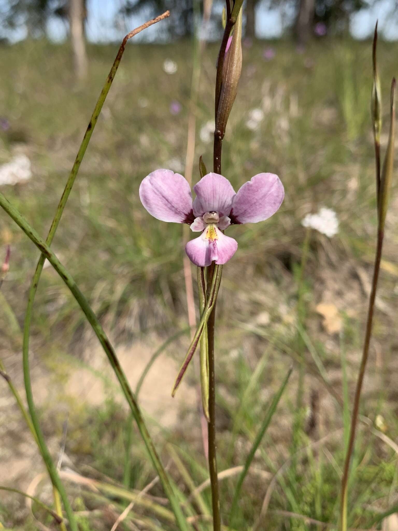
**Question:** Could you check if the orchid flower at pixel 211,208 is closer to the camera than 9.3 cm? True or false?
**Answer:** false

**Question:** Give me the depth of the grass-like leaf at pixel 257,444. Answer in cm.
**Answer:** 16.5

**Question:** Depth to point 148,195, please. Answer in cm.
**Answer:** 12.7

**Question:** Where along the depth axis is the pink petal at pixel 167,196, counting from the camera? Answer in cm.
**Answer:** 13.0

**Question:** From this vantage point, how far off is the brown bud sheath at pixel 387,163? Answer in cm.
**Answer:** 14.6

**Question:** Camera-to-point 221,253 range? Answer in cm.
**Answer:** 12.7

